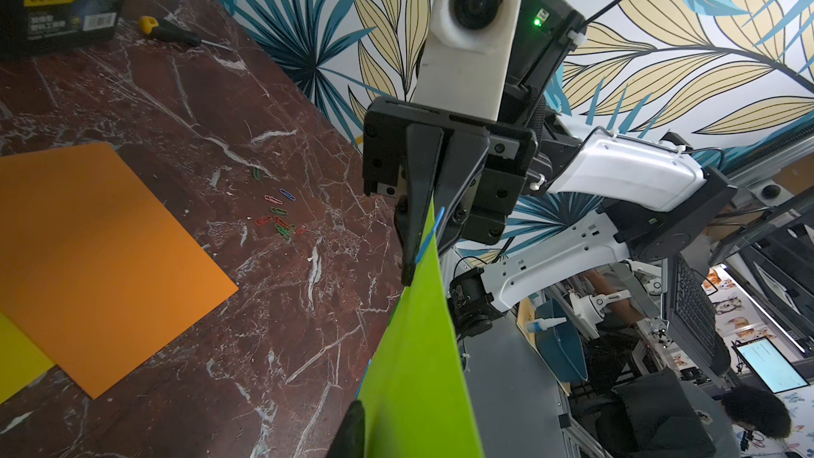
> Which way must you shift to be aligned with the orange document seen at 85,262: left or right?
That's left.
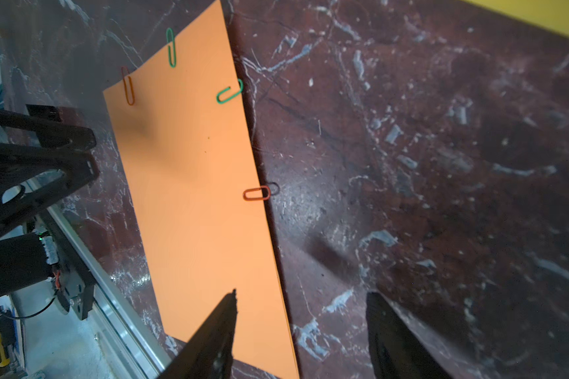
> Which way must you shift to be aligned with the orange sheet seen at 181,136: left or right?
That's left.
